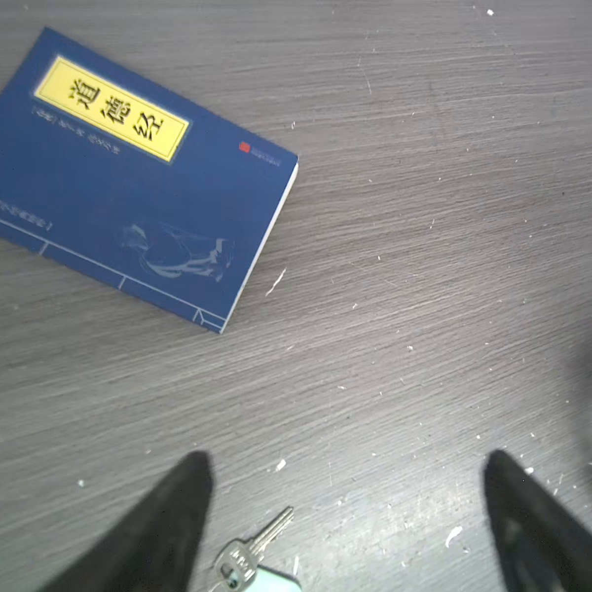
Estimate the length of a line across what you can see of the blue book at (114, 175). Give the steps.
True size ≈ 13.0 cm
Opposite edges: (71, 268), (157, 85)
Size in pixels = sqrt((157 - 71)^2 + (268 - 85)^2) = 202 px
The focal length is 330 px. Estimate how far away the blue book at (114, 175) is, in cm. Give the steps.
Distance from the camera = focal length * true size / size in pixels = 330 * 13.0 / 202 = 21.2 cm
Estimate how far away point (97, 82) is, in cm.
22.5
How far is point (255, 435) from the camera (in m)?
0.221
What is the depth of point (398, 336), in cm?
25.9
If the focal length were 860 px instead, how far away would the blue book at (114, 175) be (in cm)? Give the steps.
Distance from the camera = focal length * true size / size in pixels = 860 * 13.0 / 202 = 55.3 cm
